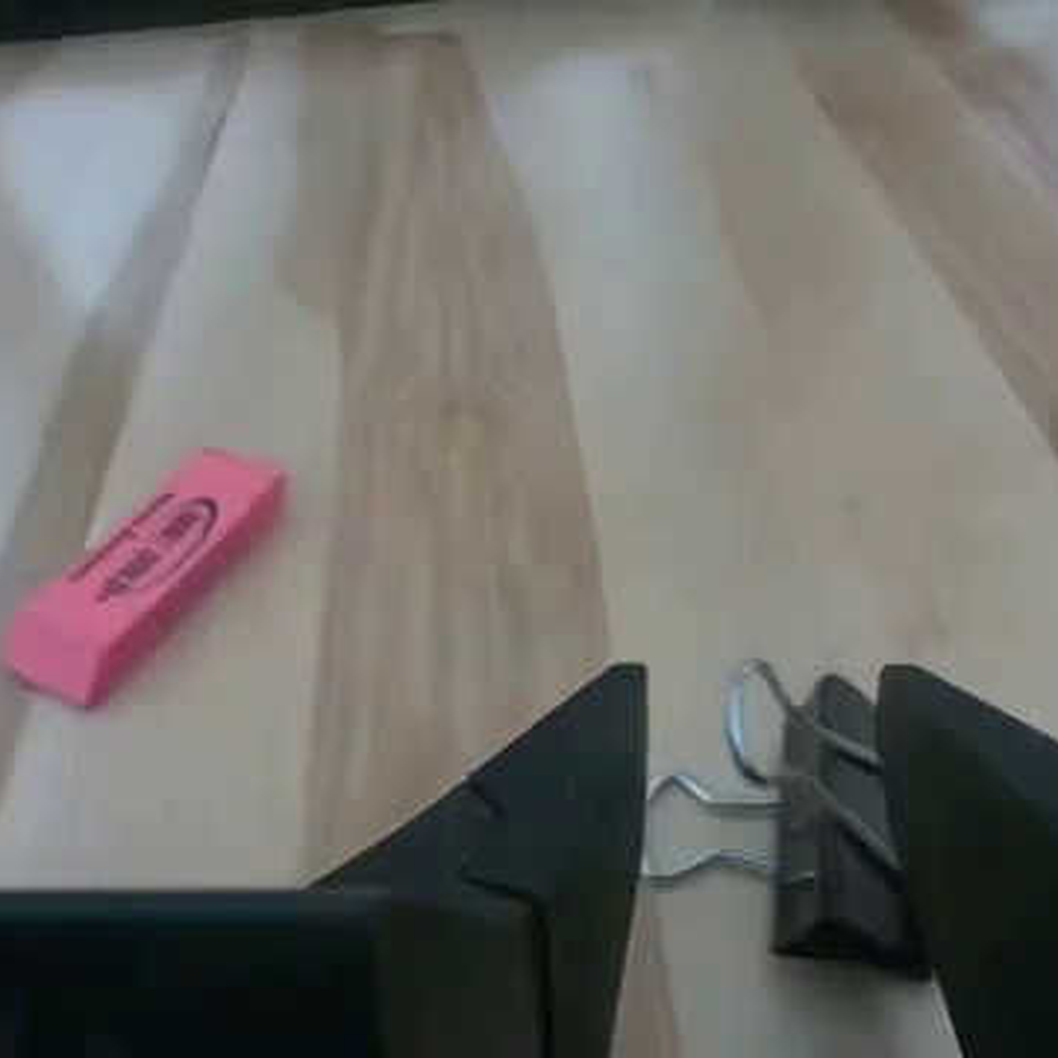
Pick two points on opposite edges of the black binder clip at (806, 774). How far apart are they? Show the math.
True size ≈ 3.5 cm
Opposite edges: (778, 952), (823, 676)
Apparent size = √((823 − 778)² + (952 − 676)²) = 280 px
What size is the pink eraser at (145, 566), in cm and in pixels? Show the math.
True size ≈ 4.9 cm
Opposite edges: (34, 683), (247, 460)
Apparent size = √((247 − 34)² + (683 − 460)²) = 308 px
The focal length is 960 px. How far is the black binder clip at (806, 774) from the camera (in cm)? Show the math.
Depth = focal length × true size / apparent size = 960 × 3.5 / 280 = 12.0 cm
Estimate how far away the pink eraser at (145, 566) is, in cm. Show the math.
Depth = focal length × true size / apparent size = 960 × 4.9 / 308 = 15.3 cm
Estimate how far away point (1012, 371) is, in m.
0.20
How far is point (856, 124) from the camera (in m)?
0.28
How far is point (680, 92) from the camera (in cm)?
30.0
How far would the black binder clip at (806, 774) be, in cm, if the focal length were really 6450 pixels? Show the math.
Depth = focal length × true size / apparent size = 6450 × 3.5 / 280 = 80.6 cm
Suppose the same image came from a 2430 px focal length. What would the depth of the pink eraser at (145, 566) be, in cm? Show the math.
Depth = focal length × true size / apparent size = 2430 × 4.9 / 308 = 38.7 cm
